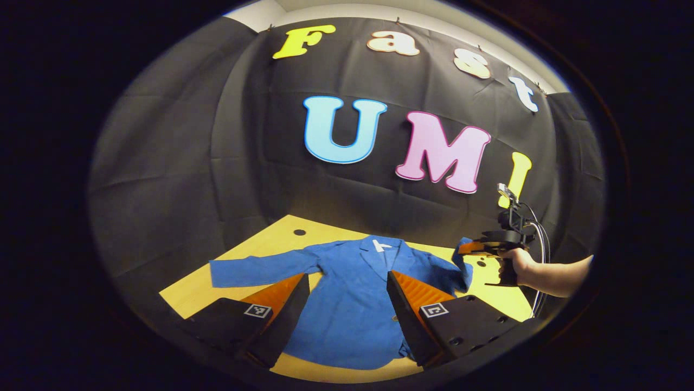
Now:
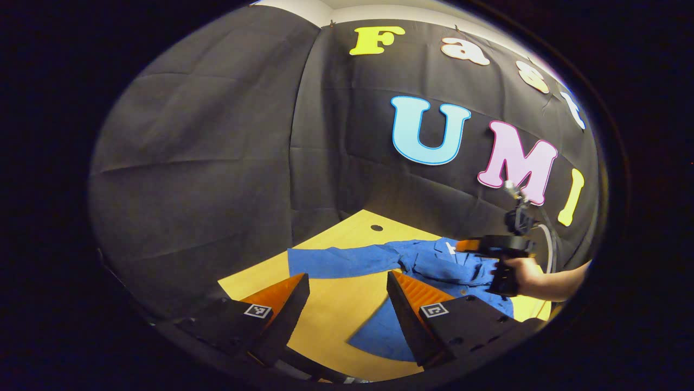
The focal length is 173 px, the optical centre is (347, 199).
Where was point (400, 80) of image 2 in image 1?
[315, 80]
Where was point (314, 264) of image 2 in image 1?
[234, 273]
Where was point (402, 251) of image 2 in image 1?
[322, 254]
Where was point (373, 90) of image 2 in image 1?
[288, 93]
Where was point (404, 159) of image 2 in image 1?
[318, 161]
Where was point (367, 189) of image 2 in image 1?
[290, 194]
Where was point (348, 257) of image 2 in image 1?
[265, 265]
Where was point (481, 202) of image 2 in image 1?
[403, 196]
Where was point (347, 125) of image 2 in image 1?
[263, 131]
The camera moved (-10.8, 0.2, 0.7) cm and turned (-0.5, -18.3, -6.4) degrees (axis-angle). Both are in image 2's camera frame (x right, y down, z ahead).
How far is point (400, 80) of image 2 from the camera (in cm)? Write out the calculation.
Same point in image 1: (315, 80)
Lens distortion: too large to triangulate
Depth ~ 49.9 cm
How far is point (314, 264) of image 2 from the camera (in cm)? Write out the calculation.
Same point in image 1: (234, 273)
Lens distortion: too large to triangulate
Depth ~ 39.3 cm
